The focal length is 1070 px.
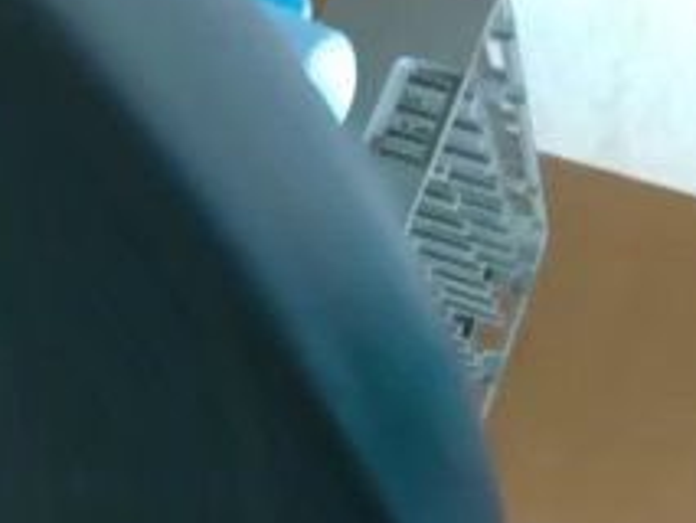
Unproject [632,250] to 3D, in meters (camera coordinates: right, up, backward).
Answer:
(0.329, 0.013, -1.193)

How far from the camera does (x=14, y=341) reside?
0.13 meters

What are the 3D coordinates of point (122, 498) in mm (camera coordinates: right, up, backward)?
(-26, -28, -130)

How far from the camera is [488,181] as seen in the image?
2.793 feet

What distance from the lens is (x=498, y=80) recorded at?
2.438 feet

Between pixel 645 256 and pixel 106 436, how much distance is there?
3.673ft

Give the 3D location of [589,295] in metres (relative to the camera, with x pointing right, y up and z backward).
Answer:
(0.275, -0.039, -1.180)

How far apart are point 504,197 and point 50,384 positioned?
0.85 m

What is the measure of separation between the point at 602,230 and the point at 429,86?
0.64 meters

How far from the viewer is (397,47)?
0.63m

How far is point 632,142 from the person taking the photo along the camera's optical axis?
1134mm

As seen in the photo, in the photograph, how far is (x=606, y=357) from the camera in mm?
1158

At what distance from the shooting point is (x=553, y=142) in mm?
1217

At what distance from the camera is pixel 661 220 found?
120.2 centimetres

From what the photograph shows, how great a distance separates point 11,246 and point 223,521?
39 mm

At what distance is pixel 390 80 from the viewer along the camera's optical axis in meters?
0.62
